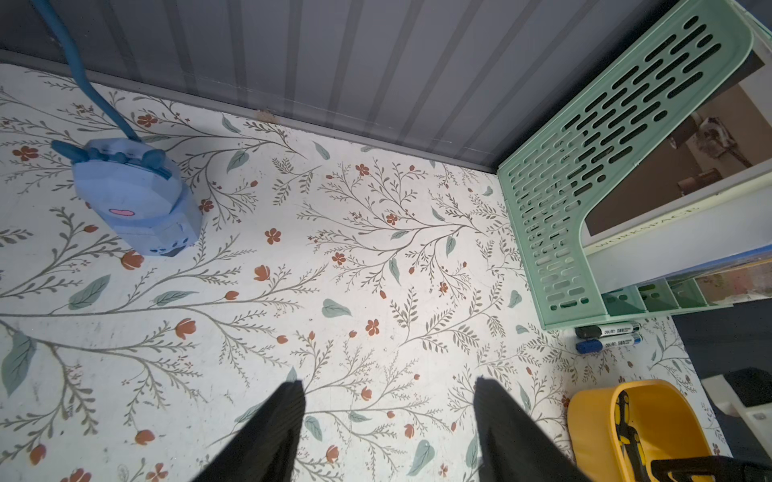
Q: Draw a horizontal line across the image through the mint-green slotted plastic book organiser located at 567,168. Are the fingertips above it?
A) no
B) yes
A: A
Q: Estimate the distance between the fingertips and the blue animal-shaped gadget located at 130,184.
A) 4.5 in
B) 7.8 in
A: B
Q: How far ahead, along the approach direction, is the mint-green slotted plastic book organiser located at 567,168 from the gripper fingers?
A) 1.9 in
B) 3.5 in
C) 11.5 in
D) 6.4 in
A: C
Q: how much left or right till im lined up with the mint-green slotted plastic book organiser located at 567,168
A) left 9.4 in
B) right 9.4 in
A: B
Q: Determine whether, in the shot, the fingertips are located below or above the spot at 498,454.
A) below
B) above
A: B
